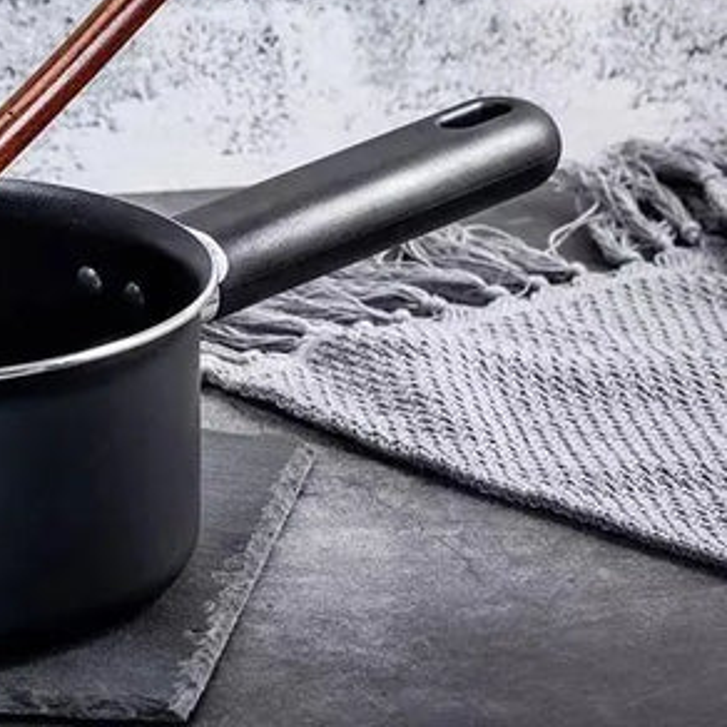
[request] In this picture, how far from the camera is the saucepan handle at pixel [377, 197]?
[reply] 1075 mm
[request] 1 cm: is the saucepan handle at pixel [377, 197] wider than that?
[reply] Yes
